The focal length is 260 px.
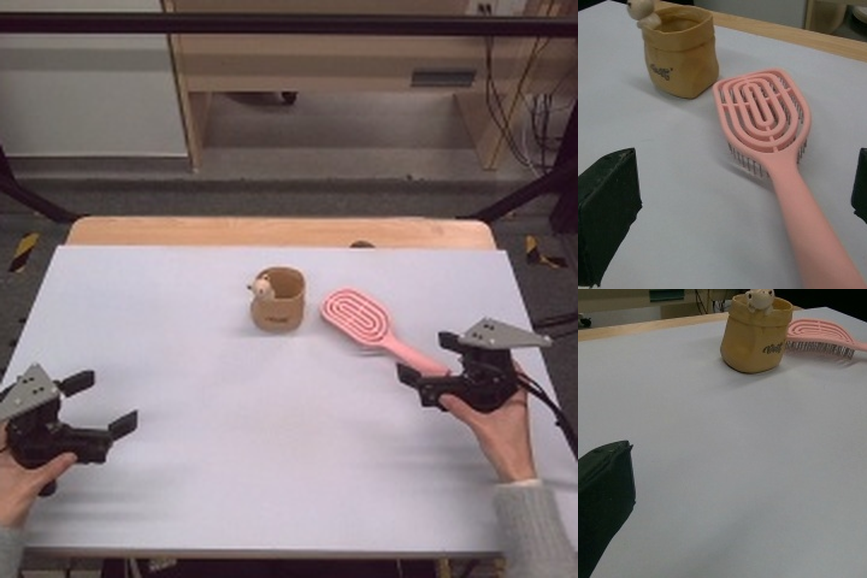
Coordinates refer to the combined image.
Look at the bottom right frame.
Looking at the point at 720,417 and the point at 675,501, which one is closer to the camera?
the point at 675,501

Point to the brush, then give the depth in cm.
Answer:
[838, 343], 37.9 cm

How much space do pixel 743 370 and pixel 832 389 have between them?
0.12m

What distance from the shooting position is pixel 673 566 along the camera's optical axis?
0.486 ft

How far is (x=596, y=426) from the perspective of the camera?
0.23 m

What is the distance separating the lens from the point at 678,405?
10.56 inches

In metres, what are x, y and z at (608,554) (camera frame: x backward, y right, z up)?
(-0.150, -0.065, -0.069)

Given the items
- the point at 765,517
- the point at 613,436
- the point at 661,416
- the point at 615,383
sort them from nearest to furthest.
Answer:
the point at 765,517 → the point at 613,436 → the point at 661,416 → the point at 615,383

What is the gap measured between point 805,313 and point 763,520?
54.9cm

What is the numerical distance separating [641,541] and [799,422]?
184 mm

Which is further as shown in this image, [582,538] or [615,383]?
[615,383]

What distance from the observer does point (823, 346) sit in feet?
1.35

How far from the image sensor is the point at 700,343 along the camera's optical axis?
0.39 meters

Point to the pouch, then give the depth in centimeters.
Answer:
(755,335), 30.1 centimeters

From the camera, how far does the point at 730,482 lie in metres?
0.20

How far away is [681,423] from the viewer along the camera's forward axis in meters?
0.25

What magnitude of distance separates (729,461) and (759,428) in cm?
5.6

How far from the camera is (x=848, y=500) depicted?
194 millimetres

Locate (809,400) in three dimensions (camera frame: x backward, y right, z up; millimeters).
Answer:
(-301, 102, 39)
